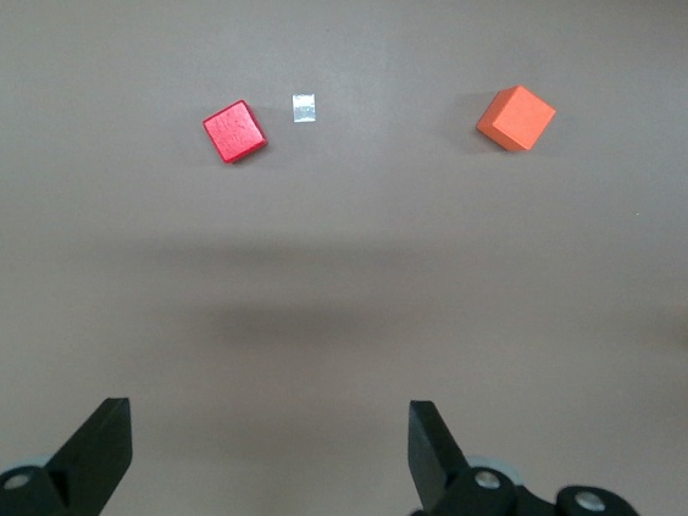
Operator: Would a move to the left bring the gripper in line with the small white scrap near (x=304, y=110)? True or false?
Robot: False.
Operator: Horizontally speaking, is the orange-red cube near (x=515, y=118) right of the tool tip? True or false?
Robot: True.
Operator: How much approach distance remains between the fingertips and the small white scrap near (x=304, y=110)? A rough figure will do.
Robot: Looks like 38 centimeters.
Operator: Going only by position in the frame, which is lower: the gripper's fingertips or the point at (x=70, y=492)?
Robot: The point at (x=70, y=492) is lower in the frame.
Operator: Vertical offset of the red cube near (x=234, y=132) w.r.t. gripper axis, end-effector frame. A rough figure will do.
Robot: 14 centimeters up in the tool frame.
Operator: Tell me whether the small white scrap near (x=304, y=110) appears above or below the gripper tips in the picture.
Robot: The small white scrap near (x=304, y=110) appears above the gripper tips in the picture.
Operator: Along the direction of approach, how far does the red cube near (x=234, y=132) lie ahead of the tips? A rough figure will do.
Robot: About 34 centimeters along the axis.
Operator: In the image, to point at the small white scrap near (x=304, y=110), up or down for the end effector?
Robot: It has to go up to point at the small white scrap near (x=304, y=110).
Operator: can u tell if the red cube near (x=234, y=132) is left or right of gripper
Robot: The red cube near (x=234, y=132)? left.
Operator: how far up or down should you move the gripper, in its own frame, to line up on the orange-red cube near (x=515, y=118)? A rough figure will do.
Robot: Shift 15 centimeters up to line up.
